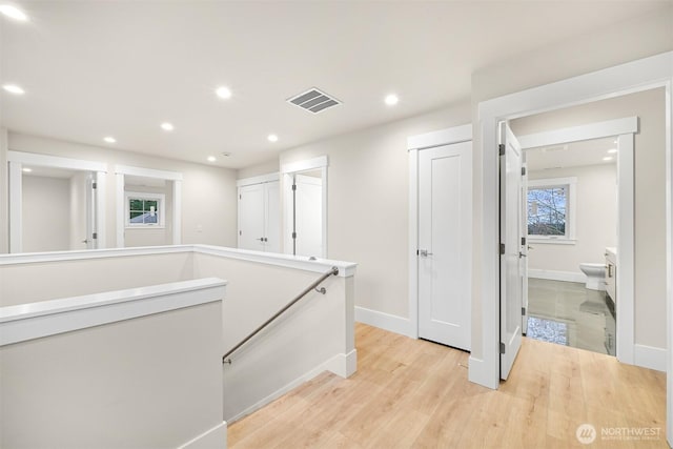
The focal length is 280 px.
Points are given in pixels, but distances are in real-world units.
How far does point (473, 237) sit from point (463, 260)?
0.60 meters

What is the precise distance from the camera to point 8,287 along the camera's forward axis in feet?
9.20

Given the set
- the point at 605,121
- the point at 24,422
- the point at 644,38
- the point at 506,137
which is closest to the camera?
the point at 24,422

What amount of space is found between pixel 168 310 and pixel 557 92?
2.74 meters

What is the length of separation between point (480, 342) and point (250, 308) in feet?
7.62

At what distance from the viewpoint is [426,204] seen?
10.1 feet

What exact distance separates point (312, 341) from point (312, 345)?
0.04 metres

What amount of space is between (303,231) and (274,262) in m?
1.93

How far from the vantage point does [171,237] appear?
233 inches

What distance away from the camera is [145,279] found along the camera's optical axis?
3.68 m

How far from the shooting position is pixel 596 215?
568cm

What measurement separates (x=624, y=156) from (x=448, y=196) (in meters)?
1.54

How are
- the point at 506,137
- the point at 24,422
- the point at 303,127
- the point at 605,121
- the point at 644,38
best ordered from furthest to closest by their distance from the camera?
the point at 303,127, the point at 605,121, the point at 506,137, the point at 644,38, the point at 24,422

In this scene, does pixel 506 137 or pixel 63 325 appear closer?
pixel 63 325

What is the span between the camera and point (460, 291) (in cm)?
283

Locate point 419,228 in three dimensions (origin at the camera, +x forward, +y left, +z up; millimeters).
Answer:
(3121, -930, -47)

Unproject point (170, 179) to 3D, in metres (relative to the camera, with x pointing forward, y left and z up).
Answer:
(5.33, 3.19, 0.87)

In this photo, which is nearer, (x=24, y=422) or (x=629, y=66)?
(x=24, y=422)

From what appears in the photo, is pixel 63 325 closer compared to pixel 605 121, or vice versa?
pixel 63 325

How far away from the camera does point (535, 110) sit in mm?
1964

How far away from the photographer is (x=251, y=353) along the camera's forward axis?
3.09m

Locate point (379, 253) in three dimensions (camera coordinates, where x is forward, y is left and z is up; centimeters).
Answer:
(351, -54, -37)

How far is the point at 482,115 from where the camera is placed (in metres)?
2.17
